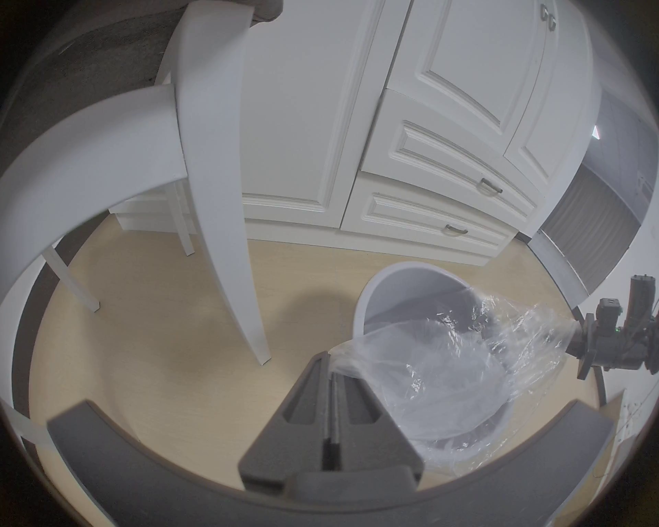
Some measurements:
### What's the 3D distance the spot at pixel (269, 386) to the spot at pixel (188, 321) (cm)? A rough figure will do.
23 cm.

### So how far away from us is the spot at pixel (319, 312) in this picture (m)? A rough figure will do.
0.41 m.

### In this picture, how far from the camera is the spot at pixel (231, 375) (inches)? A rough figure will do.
11 in.

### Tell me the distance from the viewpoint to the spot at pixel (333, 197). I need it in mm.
430 mm.

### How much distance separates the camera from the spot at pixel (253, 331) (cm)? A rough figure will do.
19 cm.

